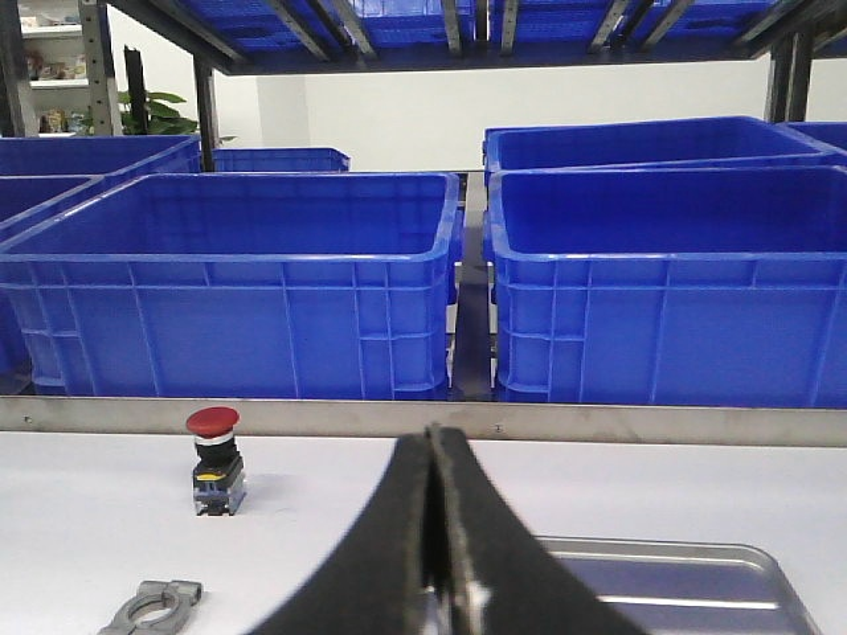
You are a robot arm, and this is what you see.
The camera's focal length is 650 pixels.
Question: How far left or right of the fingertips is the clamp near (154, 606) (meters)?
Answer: 0.167 m left

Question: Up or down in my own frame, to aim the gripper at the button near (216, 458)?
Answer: down

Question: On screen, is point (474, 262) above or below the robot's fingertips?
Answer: above

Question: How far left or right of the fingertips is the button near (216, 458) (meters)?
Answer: 0.158 m left

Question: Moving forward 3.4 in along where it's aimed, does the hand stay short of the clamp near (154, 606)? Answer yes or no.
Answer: yes

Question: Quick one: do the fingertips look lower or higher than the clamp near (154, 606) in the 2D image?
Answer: higher

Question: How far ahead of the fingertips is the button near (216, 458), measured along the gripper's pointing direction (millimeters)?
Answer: 321 mm

